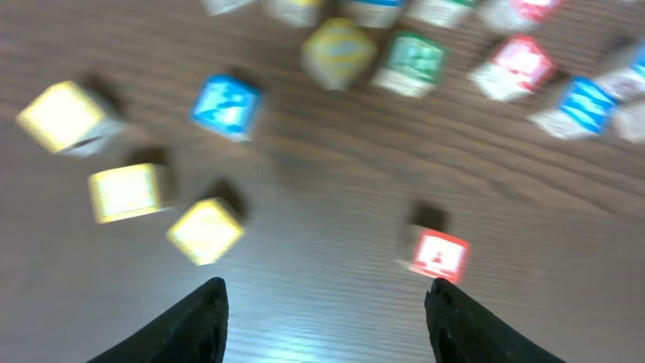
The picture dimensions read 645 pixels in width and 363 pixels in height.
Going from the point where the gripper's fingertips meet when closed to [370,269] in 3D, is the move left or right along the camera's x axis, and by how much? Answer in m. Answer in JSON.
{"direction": "right", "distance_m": 0.034}

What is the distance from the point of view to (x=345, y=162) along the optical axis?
9.45 inches

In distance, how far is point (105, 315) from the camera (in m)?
0.219

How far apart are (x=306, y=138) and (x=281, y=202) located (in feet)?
0.161

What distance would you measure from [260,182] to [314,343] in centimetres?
12.2

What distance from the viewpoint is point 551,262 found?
0.844 feet

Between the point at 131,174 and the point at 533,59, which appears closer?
the point at 131,174

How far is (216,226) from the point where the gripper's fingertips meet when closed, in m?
0.123

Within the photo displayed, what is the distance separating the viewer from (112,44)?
0.223 m

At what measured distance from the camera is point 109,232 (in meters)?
0.221

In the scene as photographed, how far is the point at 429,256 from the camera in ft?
0.705

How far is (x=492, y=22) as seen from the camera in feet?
0.826

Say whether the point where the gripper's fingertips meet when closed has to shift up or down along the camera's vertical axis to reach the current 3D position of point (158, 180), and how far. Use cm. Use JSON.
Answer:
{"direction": "up", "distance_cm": 3.4}

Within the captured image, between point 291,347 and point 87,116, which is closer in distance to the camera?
point 87,116

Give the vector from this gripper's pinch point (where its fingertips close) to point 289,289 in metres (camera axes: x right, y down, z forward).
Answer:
(-0.024, 0.043, 0.139)

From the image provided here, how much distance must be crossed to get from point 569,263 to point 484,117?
136mm

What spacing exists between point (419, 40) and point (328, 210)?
0.430 ft

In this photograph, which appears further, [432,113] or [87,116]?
[432,113]

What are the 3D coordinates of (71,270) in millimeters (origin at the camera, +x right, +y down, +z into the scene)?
(-171, 60, 217)

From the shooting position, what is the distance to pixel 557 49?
10.30 inches

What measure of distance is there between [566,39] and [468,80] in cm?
9.3

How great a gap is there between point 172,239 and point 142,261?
0.082 ft

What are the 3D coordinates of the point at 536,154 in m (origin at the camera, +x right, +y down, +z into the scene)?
(0.168, -0.021, 0.258)

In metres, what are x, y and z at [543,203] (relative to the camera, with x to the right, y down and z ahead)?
(0.173, 0.017, 0.257)

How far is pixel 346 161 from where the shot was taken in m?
0.240
